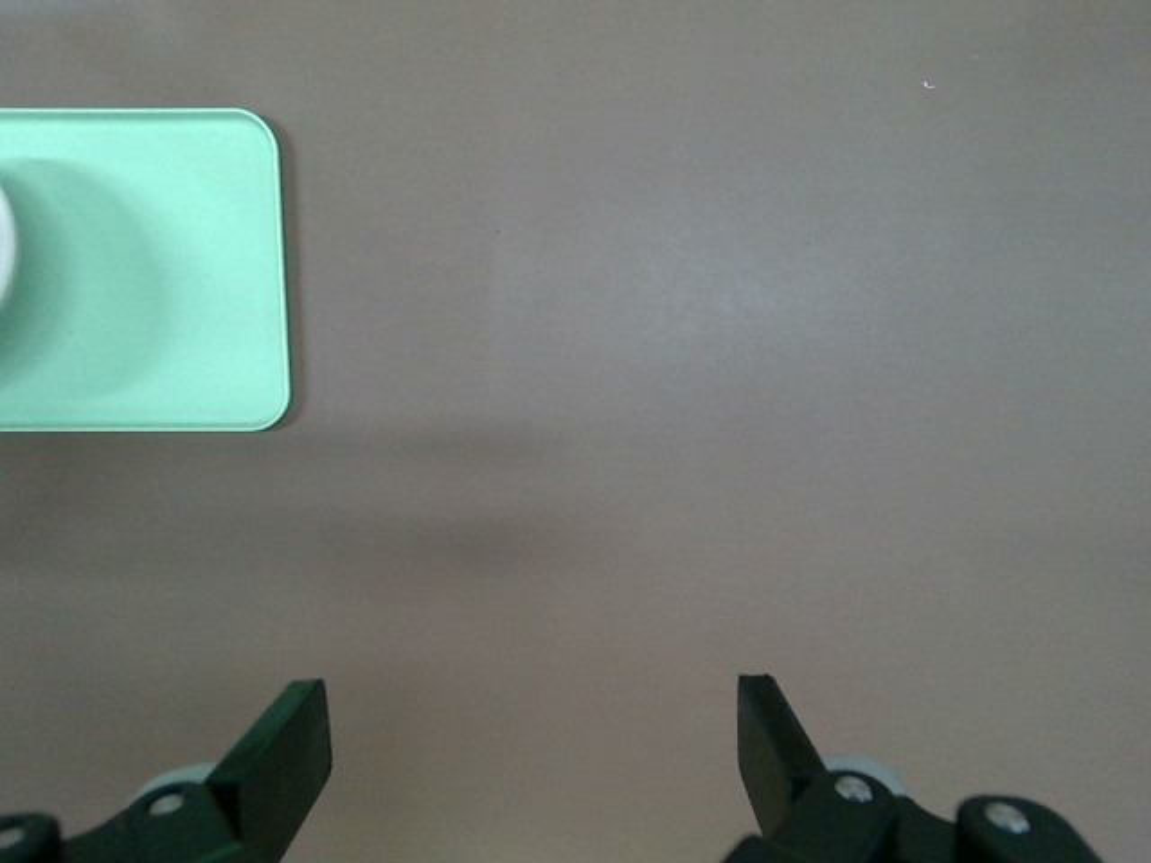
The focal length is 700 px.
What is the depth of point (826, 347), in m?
0.59
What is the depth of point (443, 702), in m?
0.63
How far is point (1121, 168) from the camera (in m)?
0.56
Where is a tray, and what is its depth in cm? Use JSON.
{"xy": [146, 310], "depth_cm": 58.8}
